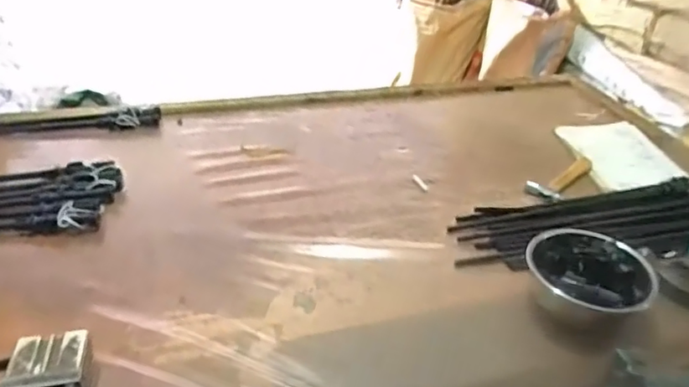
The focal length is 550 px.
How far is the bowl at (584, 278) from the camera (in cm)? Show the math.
Edge pixels: (532, 278), (659, 278)
Physical span across the view: about 15.8 cm
Span in pixels = 659 - 532 = 127 px
Distance from the camera = focal length * physical span / span in pixels = 550 * 15.8 / 127 = 68.4 cm
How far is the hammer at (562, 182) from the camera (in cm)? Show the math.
Edge pixels: (524, 192), (591, 162)
Physical span across the view: about 12.6 cm
Span in pixels = sqrt((591 - 524)^2 + (192 - 162)^2) = 73 px
Distance from the camera = focal length * physical span / span in pixels = 550 * 12.6 / 73 = 94.9 cm
